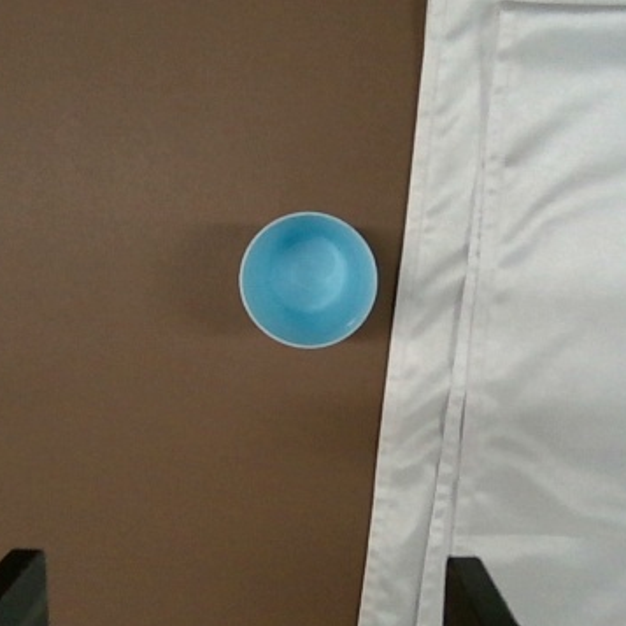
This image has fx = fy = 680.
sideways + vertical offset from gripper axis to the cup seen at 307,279 Right: 2.2 centimeters / up: 7.0 centimeters
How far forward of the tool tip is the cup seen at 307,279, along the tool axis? About 30.2 centimeters
